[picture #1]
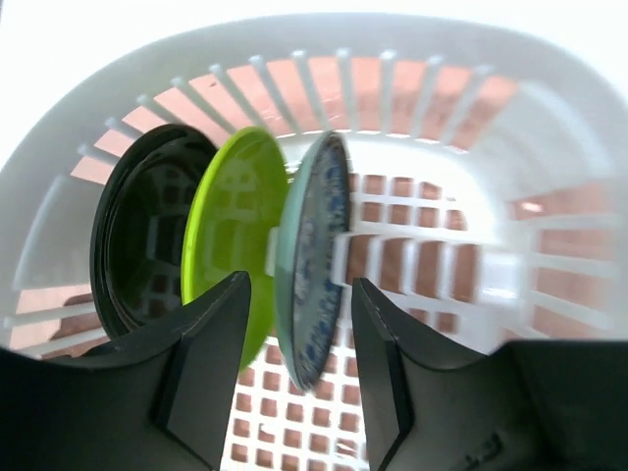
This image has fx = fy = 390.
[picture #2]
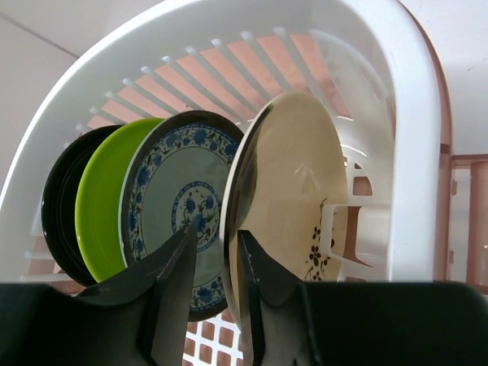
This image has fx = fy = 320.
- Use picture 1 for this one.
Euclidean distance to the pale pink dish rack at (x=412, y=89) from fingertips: 13 centimeters
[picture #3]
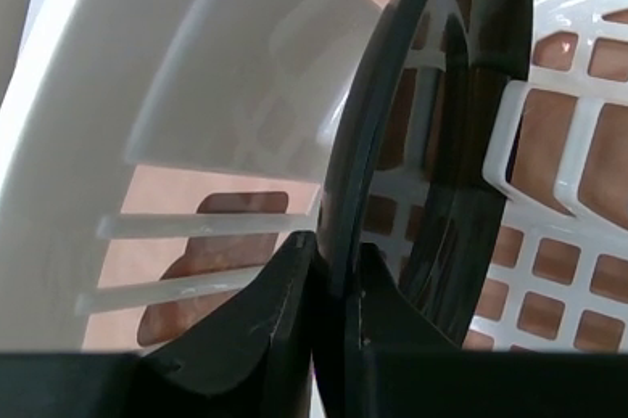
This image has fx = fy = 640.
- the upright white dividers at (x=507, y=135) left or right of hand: Right
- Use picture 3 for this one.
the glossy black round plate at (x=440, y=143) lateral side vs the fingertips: Right
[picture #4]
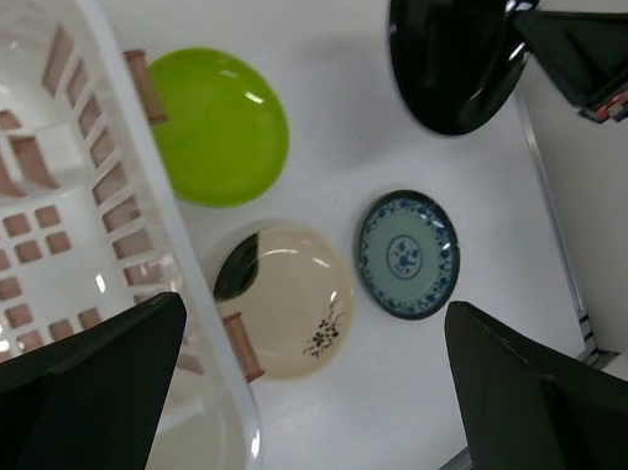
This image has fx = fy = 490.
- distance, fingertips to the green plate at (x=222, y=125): 36 centimeters
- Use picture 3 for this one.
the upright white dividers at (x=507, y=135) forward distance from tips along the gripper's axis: 6 centimeters
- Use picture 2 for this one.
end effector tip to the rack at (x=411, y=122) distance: 9 centimeters
